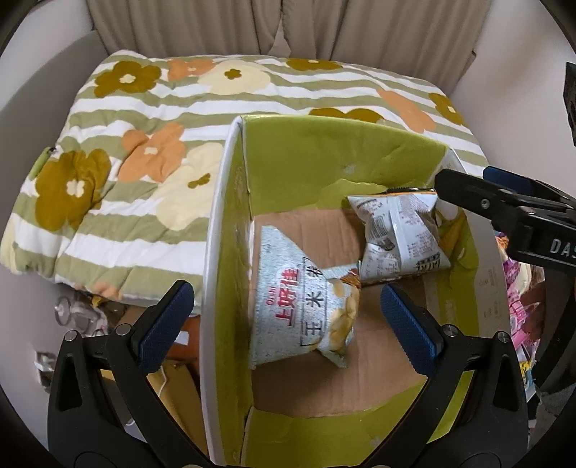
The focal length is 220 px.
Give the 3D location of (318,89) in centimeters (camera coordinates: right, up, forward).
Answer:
(12.8, 54.4, 79.7)

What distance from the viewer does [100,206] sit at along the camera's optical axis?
1.600 ft

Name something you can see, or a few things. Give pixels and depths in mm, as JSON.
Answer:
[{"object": "white printed bag", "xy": [399, 238], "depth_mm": 213}, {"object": "grey corn-chip bag", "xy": [303, 305], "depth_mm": 174}, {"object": "green cardboard box", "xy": [324, 162], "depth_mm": 235}]

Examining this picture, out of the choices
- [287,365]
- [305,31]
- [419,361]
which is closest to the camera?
[419,361]

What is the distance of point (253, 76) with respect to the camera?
2.521 ft

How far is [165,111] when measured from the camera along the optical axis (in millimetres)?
662

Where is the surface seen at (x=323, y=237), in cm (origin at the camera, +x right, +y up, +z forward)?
(4.5, -2.0, 28.1)

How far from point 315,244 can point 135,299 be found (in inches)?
19.13

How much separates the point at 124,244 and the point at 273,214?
1.446 feet

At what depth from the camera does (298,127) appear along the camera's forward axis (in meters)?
0.195

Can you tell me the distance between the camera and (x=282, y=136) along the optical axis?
7.94 inches

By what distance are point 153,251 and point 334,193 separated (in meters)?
0.438

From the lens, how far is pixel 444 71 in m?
0.956

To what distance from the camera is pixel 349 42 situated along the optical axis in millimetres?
961

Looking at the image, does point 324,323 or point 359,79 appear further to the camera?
point 359,79

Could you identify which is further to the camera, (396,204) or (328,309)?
(396,204)

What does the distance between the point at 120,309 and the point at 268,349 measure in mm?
971

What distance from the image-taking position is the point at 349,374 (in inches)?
8.17
